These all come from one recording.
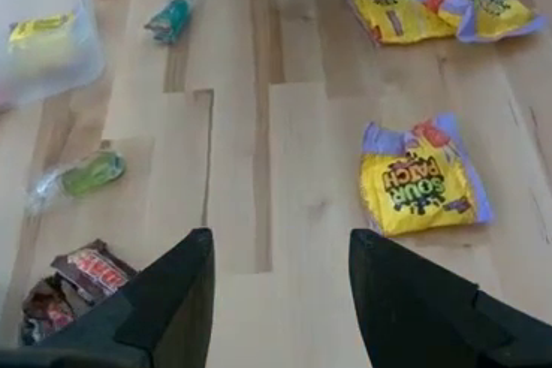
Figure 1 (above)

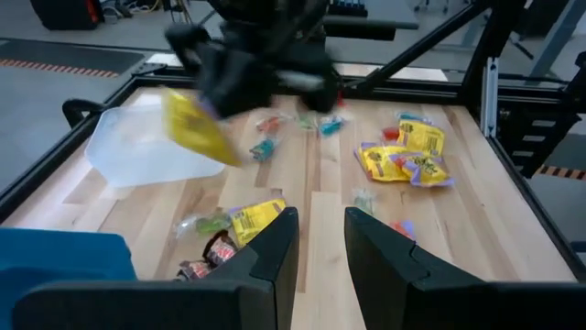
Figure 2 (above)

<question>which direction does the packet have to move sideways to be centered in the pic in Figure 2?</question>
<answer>left</answer>
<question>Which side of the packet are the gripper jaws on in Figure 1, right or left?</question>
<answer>left</answer>
